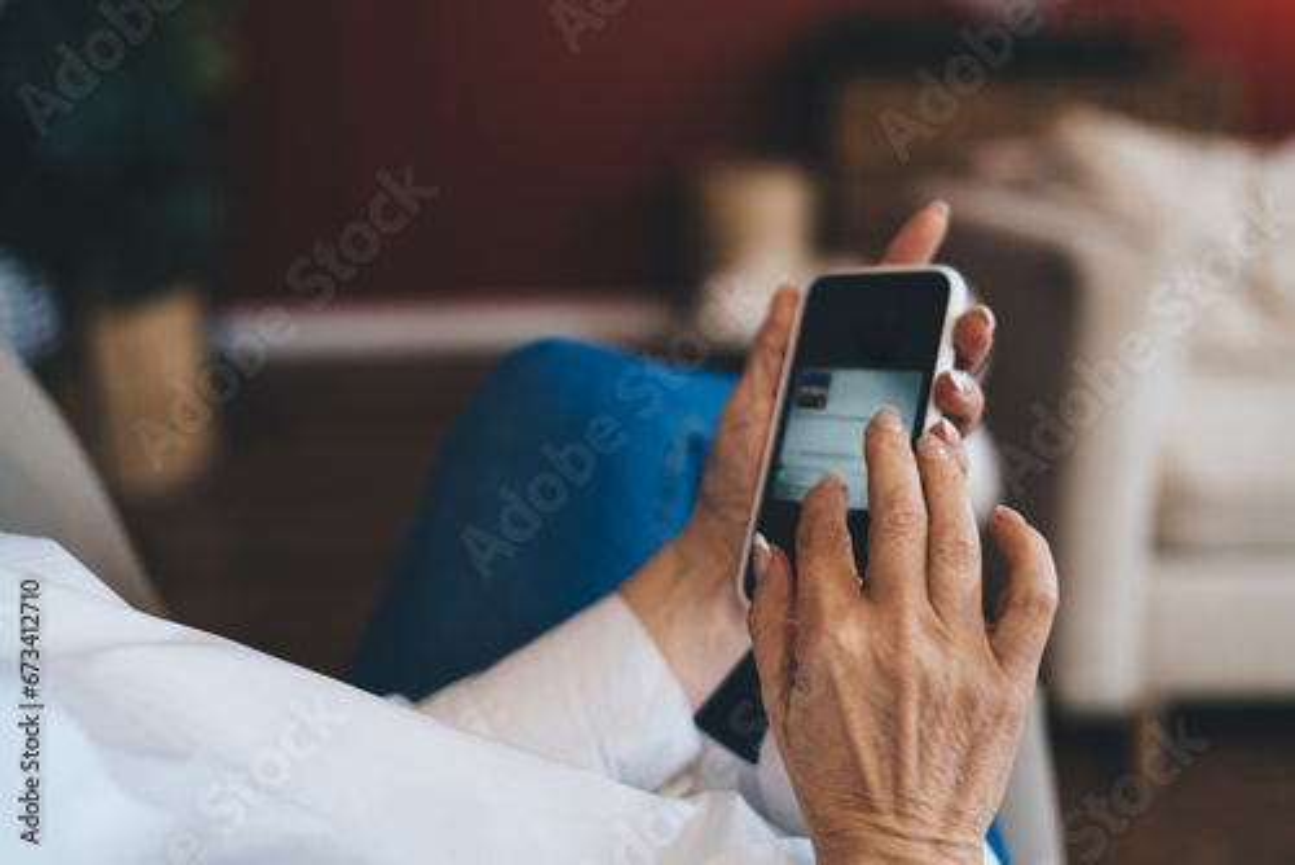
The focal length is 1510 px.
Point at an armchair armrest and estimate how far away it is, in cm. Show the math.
Pixel: (1076, 415)
Opposite edges: (1045, 203), (1122, 710)
Apparent size = sqrt((1122 - 1045)^2 + (710 - 203)^2) = 513 px
Physical size ≈ 50.8 cm
Depth = focal length * physical size / apparent size = 1510 * 50.8 / 513 = 149.5 cm
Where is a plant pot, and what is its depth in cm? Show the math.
Pixel: (151, 397)
Opposite edges: (151, 299), (151, 501)
Apparent size = 501 - 299 = 202 px
Physical size ≈ 32.0 cm
Depth = focal length * physical size / apparent size = 1510 * 32.0 / 202 = 239.2 cm
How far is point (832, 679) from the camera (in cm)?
68.8
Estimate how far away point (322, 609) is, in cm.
195.4
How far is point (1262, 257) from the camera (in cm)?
184.8
